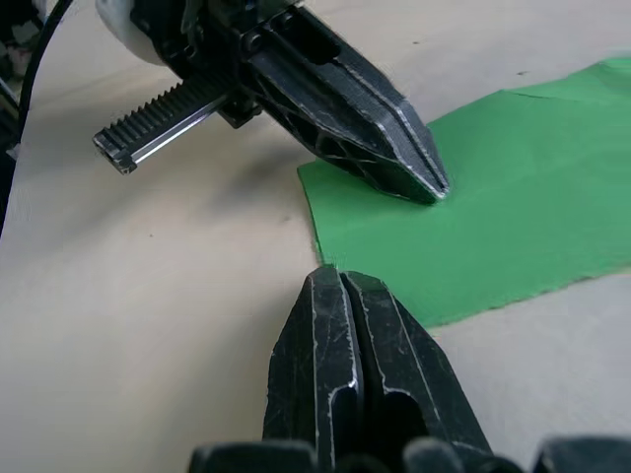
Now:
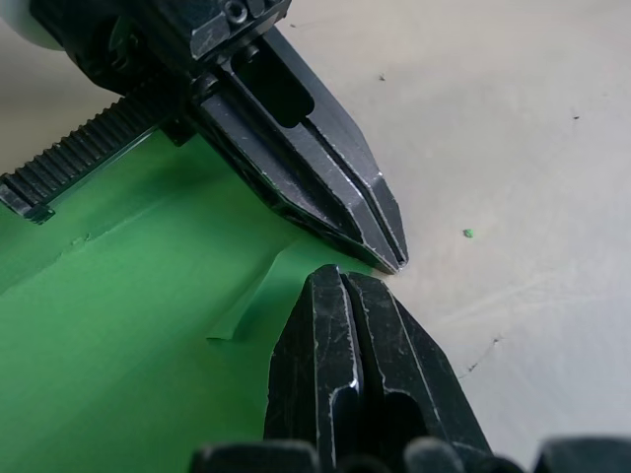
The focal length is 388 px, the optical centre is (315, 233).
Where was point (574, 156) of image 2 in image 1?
out of view
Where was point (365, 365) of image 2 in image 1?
on the gripper
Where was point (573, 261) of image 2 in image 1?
out of view
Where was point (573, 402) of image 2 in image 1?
out of view
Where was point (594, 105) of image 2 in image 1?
out of view
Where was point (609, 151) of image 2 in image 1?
out of view
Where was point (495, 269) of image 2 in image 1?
out of view
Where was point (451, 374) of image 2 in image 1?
on the gripper
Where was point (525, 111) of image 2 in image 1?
out of view
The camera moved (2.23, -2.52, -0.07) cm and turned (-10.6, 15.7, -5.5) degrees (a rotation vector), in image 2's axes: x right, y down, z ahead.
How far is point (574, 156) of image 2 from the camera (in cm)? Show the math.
Match in image 1: out of view, so can't triangulate
Depth by eye: about 14.5 cm
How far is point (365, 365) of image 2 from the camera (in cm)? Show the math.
Match in image 1: it moves with the camera, so can't triangulate
Depth by eye: about 6.4 cm
